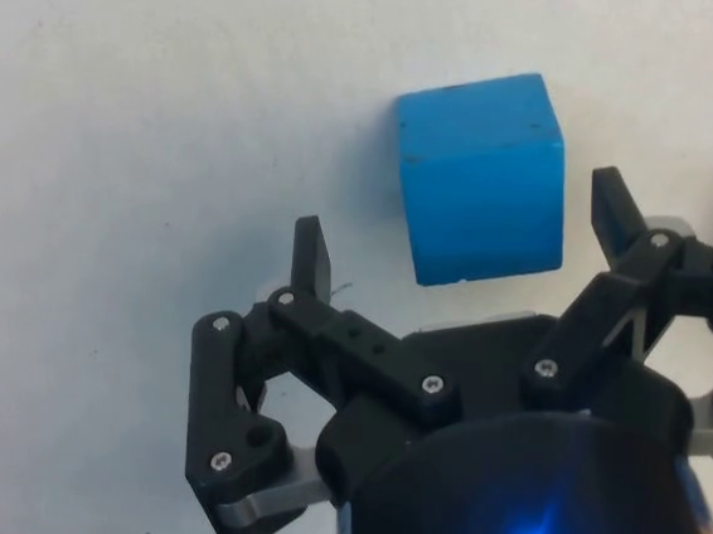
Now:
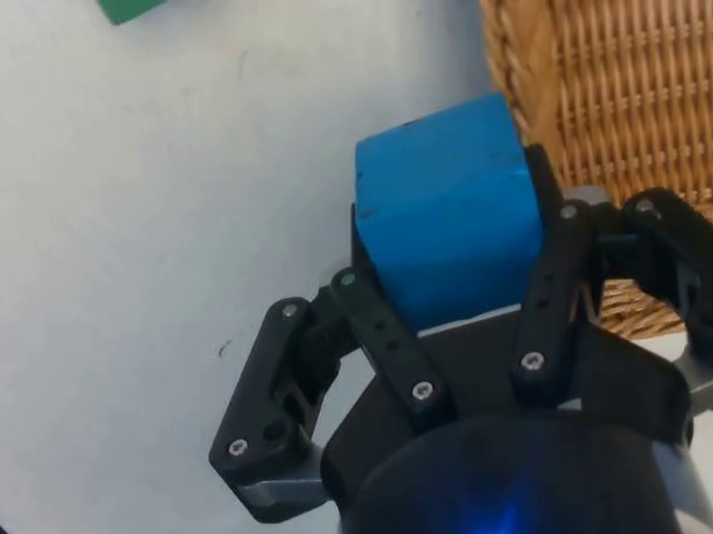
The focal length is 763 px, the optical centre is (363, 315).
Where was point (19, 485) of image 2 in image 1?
out of view
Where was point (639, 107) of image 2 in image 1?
out of view
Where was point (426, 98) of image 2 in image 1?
out of view
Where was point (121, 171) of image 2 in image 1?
[322, 0]
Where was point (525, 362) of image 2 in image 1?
moved
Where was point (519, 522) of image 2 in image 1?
on the gripper
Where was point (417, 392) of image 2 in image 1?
moved
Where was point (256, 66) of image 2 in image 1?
out of view
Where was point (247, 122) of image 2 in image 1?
out of view
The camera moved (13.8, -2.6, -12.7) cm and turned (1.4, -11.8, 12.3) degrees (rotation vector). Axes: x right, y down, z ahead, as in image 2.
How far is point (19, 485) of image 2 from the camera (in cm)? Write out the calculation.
In image 1: out of view, so can't triangulate
Depth ≈ 54.6 cm
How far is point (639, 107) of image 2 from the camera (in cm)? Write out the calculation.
In image 1: out of view, so can't triangulate
Depth ≈ 33.6 cm
